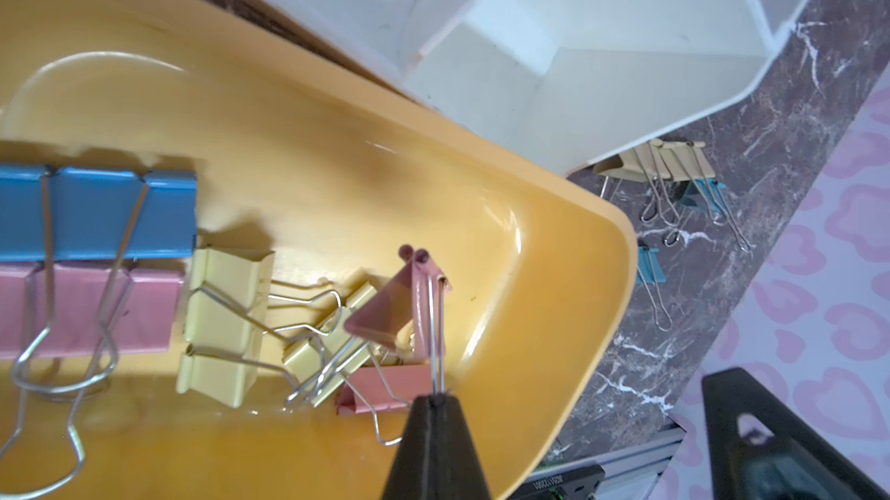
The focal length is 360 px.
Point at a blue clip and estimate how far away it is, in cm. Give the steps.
Pixel: (92, 195)
Edge pixels: (74, 168), (74, 260)
Span in pixels = 260 - 168 = 92 px
True span ≈ 2.6 cm
Depth = focal length · true span / span in pixels = 360 · 2.6 / 92 = 10.2 cm
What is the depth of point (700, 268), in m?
0.346
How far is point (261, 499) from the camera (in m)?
0.148
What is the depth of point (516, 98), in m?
0.176
